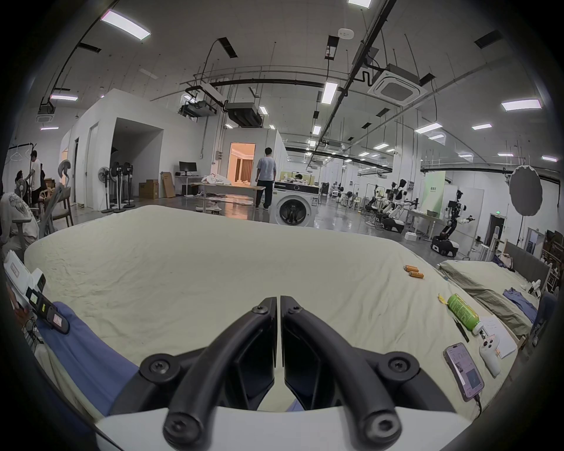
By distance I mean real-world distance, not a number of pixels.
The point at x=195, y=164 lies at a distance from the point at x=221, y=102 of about 261cm.
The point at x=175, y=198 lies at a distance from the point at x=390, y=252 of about 590cm.
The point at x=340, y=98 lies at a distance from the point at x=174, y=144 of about 558cm.
